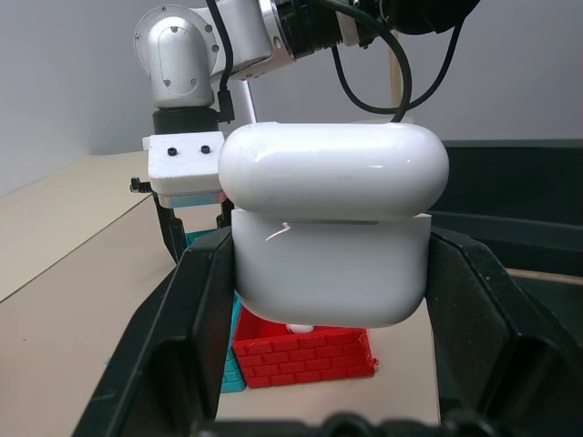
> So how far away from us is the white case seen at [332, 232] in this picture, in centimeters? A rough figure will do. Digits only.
9
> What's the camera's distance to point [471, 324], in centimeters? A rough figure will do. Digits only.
7
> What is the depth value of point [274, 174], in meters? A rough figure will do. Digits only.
0.07
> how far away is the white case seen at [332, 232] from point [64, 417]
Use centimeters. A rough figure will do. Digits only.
21
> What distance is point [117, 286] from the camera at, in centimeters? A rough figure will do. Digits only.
32
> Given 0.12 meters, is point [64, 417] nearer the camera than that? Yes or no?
no
